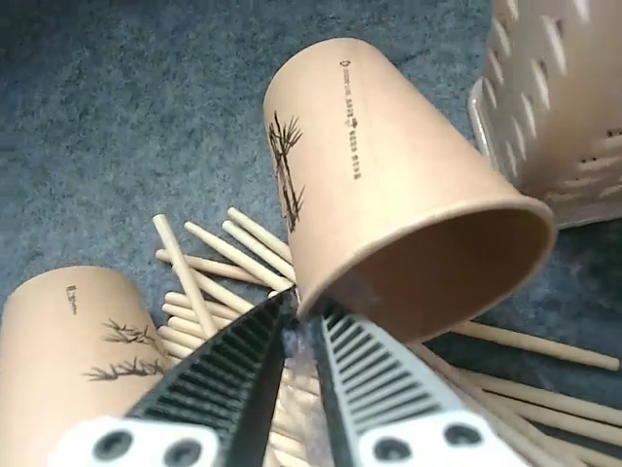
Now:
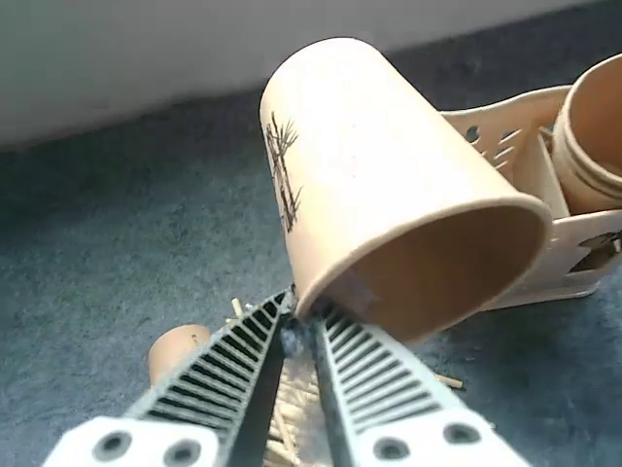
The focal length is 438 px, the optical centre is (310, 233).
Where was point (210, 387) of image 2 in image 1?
on the gripper
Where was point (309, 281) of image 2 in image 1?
moved
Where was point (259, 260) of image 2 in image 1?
[207, 147]
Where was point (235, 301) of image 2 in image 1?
[161, 216]
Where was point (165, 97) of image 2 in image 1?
out of view
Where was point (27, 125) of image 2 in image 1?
out of view
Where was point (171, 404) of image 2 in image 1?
on the gripper
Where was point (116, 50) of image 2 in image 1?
out of view
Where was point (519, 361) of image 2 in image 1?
out of view
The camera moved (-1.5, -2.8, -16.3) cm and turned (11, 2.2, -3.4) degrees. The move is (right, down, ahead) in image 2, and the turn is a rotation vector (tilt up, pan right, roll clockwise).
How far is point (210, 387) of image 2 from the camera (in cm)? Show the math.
In image 1: it moves with the camera, so can't triangulate
Estimated depth: about 9.3 cm
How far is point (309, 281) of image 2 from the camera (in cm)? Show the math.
In image 1: it moved, so can't triangulate
Estimated depth: about 11.4 cm
